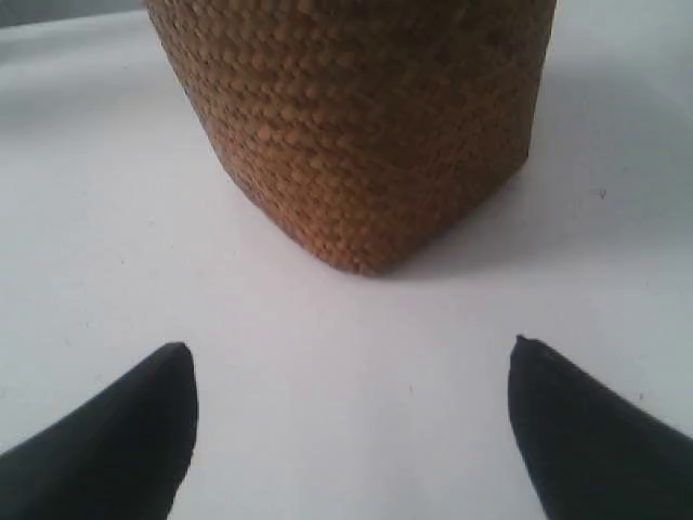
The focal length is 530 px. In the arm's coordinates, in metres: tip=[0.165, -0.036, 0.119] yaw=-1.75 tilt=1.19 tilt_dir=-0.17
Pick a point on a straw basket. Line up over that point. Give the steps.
Straw basket: pixel (366, 119)
Spot straight below the gripper: below the picture
Gap right in the picture: about 0.007 m
Gap up in the picture: about 0.124 m
Picture right, in the arm's axes = (cos(yaw), sin(yaw)) = (cos(-1.75), sin(-1.75)) = (-0.178, -0.984)
Picture up, in the arm's axes = (-sin(yaw), cos(yaw)) = (0.984, -0.178)
Move = gap right * picture right + gap up * picture up = 0.007 * (-0.178, -0.984) + 0.124 * (0.984, -0.178) = (0.121, -0.029) m
Goal = tip + move = (0.165, -0.036) + (0.121, -0.029) = (0.286, -0.065) m
Distance to move = sqrt(0.121^2 + (-0.029)^2) = 0.124 m
Lined up before moving (within 0.02 m)? 0.124 >= 0.02, so no
